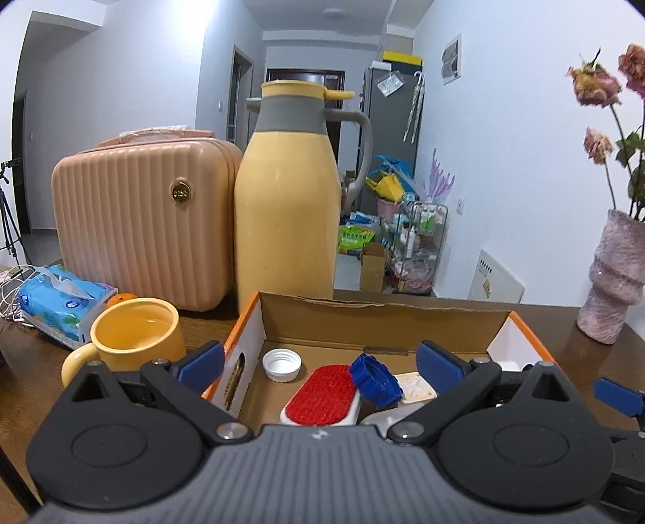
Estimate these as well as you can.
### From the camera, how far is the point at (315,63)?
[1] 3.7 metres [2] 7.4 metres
1

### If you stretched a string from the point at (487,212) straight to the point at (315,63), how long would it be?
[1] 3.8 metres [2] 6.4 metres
1

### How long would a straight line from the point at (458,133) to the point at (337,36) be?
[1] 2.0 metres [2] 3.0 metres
2

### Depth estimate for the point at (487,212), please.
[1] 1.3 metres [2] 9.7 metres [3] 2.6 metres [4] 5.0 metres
1

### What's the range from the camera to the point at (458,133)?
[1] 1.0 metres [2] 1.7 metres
2

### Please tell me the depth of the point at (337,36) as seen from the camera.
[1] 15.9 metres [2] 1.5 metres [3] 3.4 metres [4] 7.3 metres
3

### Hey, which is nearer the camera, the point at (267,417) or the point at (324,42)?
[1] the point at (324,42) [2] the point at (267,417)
2

